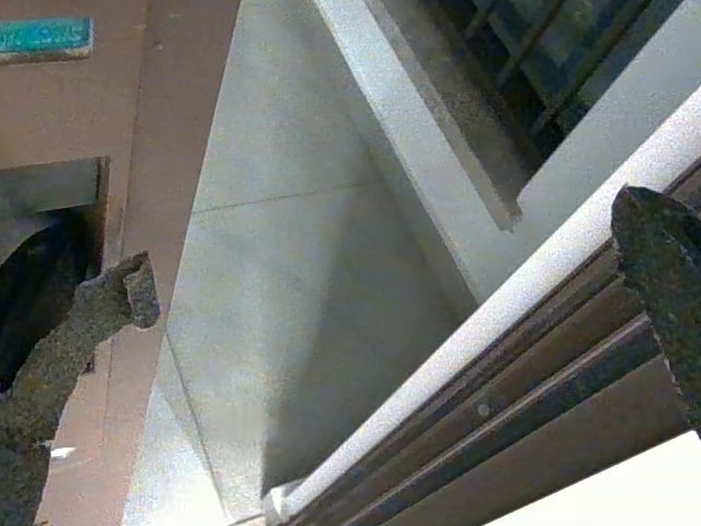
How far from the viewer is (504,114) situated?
4.538 feet

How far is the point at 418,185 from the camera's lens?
60.20 inches

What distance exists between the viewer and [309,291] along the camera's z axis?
1399 mm

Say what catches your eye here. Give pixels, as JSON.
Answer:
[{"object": "slim recessed handle", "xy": [40, 191]}]

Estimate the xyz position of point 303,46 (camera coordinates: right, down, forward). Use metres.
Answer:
(-0.114, -0.518, 1.673)

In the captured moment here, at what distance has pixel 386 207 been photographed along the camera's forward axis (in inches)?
60.95

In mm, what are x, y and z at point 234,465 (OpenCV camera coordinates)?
(-199, 346, 1207)

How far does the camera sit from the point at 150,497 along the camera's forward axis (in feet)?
3.726

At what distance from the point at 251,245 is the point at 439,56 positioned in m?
0.530

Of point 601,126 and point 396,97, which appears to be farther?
point 396,97

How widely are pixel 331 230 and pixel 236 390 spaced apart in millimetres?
399

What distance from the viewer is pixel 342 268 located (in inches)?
56.88

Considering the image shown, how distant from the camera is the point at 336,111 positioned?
63.81 inches

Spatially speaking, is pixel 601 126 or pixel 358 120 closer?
pixel 601 126

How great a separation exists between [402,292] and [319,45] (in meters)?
0.651

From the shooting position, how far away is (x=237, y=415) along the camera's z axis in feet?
4.084

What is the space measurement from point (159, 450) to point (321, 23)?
42.38 inches
